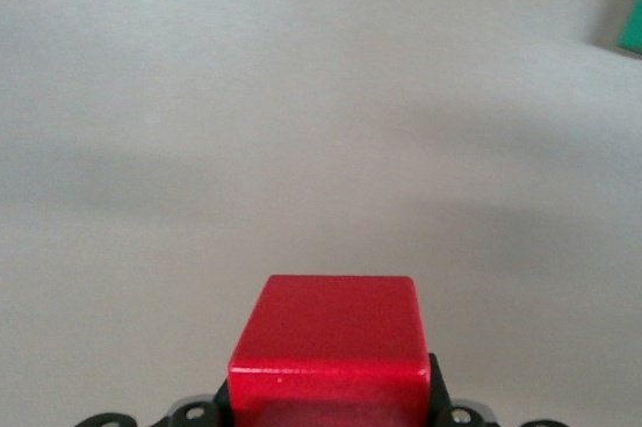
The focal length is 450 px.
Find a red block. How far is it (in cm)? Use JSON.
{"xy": [331, 368], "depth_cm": 11.1}
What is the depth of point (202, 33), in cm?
34.2
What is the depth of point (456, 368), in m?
0.454
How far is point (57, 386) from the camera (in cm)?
45.1
